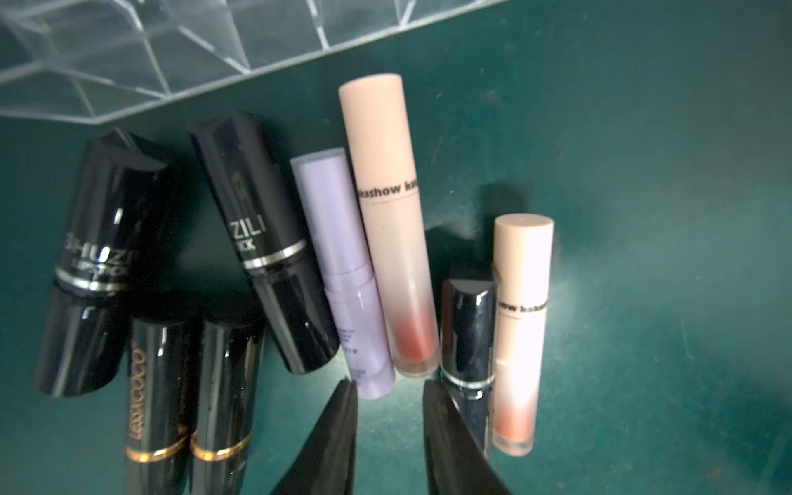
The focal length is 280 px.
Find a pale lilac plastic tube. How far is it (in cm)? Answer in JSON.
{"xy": [343, 274], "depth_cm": 8.8}
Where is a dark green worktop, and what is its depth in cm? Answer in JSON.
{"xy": [643, 193], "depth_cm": 10.7}
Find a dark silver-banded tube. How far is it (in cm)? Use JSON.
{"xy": [467, 333], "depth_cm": 9.4}
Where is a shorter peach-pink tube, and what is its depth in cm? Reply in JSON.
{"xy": [520, 333], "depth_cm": 9.9}
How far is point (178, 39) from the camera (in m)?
0.076
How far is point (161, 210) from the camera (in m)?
0.082
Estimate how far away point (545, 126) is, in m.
0.096
